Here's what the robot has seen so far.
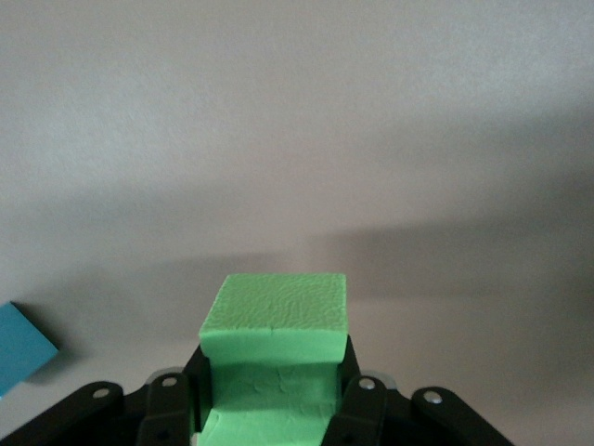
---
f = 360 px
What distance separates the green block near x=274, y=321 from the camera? Around 134 mm.
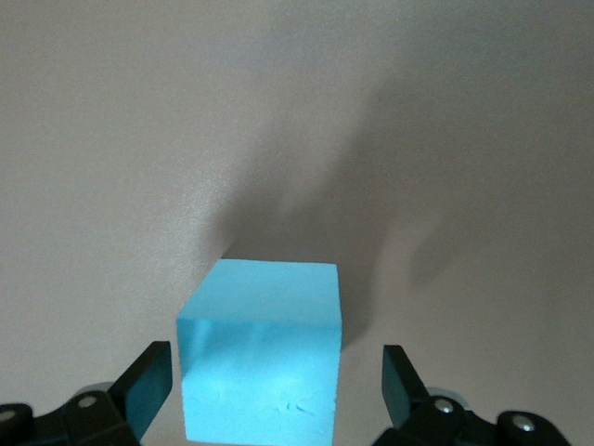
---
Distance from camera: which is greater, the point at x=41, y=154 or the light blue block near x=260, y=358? It would be the point at x=41, y=154.
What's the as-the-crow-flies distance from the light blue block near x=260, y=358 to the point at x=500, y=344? Close to 138 mm.
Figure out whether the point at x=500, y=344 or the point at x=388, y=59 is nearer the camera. The point at x=388, y=59.
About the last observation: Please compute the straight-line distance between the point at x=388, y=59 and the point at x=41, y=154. About 173 mm.
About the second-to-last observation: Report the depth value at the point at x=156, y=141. I'd estimate 269 mm.
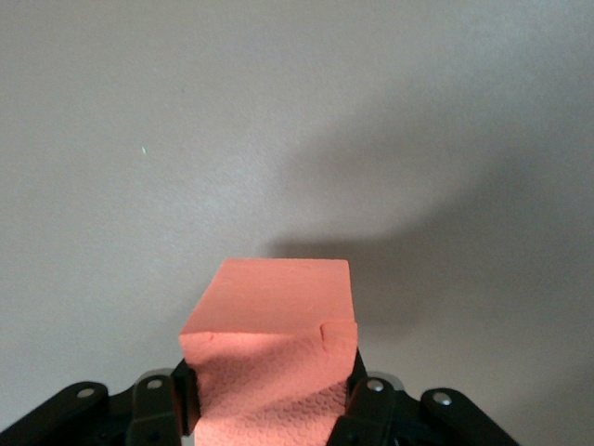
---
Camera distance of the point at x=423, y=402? Roughly 110 mm from the viewpoint.
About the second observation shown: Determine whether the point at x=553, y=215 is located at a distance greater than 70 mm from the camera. yes
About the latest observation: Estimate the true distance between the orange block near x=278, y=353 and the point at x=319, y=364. approx 14 mm
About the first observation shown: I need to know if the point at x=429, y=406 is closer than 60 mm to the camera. no
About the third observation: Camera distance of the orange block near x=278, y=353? Its depth is about 122 mm.
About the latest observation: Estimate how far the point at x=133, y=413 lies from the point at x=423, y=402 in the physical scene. Close to 85 mm.
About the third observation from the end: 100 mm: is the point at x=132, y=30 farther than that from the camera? yes
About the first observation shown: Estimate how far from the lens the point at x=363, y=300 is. Close to 294 mm.
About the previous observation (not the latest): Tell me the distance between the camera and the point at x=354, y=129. 167 mm.
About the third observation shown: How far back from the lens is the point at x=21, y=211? The camera is 233 mm from the point at x=21, y=211.
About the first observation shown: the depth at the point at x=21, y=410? Around 343 mm.
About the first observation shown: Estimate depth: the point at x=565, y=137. Its depth is about 254 mm.
